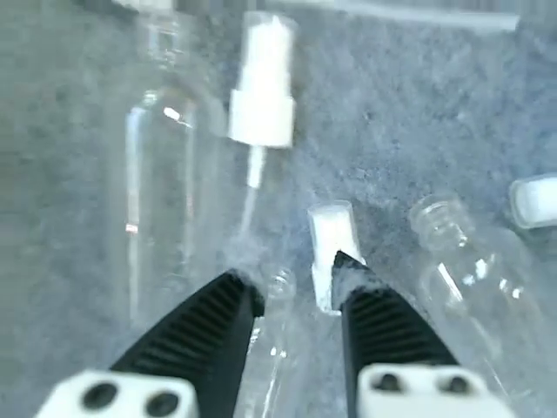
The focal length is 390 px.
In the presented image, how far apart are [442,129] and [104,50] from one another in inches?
5.22

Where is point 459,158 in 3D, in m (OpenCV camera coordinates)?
(0.069, -0.019, 0.149)

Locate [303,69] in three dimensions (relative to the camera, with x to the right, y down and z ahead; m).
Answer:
(0.009, -0.051, 0.145)

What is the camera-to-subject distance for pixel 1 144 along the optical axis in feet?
0.582

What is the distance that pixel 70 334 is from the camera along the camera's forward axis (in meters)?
0.218

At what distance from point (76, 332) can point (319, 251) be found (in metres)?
0.149

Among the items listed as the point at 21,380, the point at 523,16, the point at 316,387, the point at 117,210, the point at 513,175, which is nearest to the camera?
the point at 523,16

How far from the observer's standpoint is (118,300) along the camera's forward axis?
0.665ft

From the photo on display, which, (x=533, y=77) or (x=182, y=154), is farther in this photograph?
(x=182, y=154)

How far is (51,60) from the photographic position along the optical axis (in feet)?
0.519

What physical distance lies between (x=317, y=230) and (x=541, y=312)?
10.3 centimetres

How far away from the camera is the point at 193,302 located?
0.108 meters

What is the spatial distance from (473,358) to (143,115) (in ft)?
0.596

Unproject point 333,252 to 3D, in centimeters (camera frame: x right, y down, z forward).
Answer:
(2.2, 1.8, 15.6)

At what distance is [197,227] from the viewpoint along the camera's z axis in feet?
0.586

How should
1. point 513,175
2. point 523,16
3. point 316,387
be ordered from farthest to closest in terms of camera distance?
point 316,387 > point 513,175 > point 523,16

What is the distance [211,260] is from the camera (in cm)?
18.4

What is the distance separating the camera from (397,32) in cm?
13.6

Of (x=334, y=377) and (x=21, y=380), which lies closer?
(x=334, y=377)

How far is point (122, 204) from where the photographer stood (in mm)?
180

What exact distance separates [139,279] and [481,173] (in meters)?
0.161

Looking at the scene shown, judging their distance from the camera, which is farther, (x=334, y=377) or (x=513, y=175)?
(x=334, y=377)
